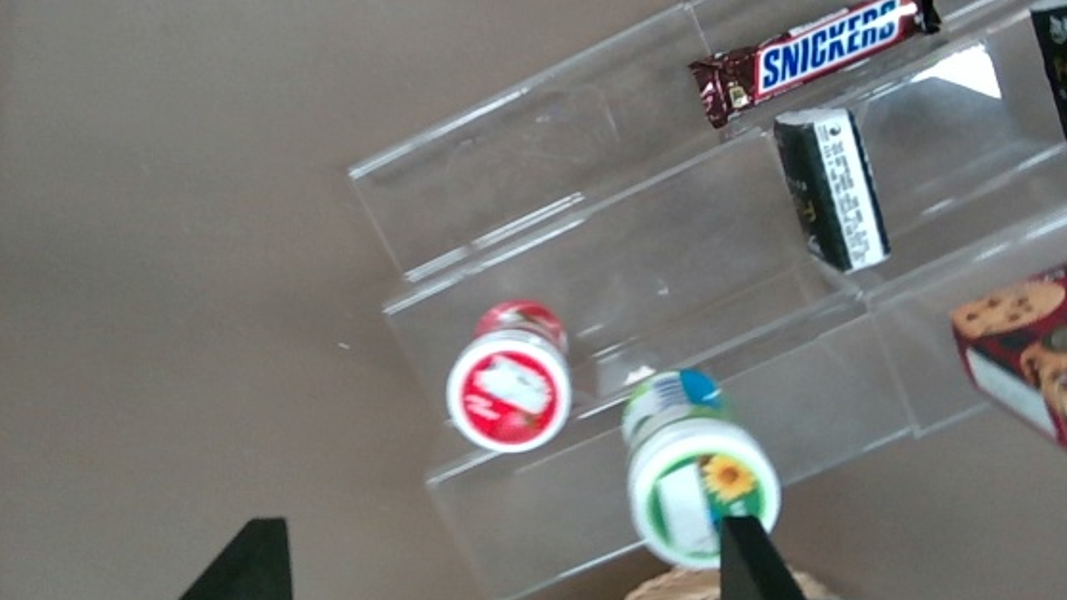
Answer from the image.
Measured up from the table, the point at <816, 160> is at six inches.
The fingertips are fourteen inches off the table.
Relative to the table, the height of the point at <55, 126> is zero inches.
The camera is nineteen inches above the table.
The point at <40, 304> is zero inches above the table.
